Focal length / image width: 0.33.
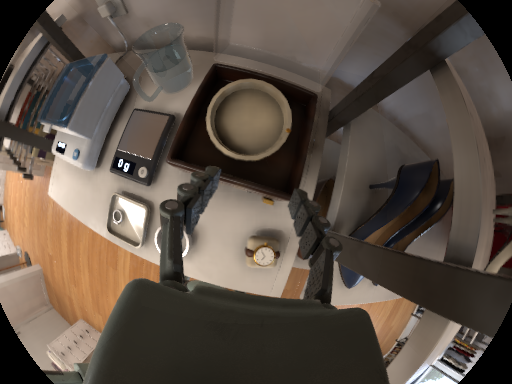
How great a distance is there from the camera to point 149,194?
24.7 centimetres

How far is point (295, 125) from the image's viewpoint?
24.0cm

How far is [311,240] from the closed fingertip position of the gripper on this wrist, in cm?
6.6

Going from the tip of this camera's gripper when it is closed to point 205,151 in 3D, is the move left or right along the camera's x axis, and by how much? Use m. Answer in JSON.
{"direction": "left", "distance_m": 0.069}

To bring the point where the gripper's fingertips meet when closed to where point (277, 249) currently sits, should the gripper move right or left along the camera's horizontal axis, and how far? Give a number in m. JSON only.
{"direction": "right", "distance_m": 0.033}

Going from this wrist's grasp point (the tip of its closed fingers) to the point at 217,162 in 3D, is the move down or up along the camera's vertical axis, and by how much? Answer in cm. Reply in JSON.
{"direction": "up", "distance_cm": 4.3}

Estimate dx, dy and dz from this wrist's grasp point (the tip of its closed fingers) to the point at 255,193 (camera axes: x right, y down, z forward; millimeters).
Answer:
(0, -1, 96)

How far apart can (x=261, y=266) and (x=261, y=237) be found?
0.045 metres

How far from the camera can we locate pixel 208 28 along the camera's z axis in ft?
0.741

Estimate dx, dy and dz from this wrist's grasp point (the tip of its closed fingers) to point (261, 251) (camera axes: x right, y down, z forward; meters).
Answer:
(0.008, 0.082, 0.080)

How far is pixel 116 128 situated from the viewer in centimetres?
24.1

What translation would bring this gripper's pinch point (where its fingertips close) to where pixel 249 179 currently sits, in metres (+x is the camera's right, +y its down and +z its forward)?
(-0.008, -0.020, 0.077)

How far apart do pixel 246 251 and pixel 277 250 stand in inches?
1.85

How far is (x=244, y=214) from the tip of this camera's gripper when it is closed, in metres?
0.122

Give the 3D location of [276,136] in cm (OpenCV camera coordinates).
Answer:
(2.7, -7.2, 20.9)

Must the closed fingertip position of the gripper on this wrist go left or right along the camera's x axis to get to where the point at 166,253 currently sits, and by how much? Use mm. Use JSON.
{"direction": "left", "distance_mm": 40}

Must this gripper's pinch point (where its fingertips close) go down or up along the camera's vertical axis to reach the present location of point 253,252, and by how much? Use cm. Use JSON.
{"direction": "down", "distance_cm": 8.5}

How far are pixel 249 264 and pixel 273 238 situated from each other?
0.054 meters

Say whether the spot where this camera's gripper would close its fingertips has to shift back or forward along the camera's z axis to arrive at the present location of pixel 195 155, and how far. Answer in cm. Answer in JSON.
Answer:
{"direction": "forward", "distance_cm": 6.9}

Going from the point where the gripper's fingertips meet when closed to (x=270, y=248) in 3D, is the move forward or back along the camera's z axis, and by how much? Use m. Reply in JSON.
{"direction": "forward", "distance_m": 0.082}
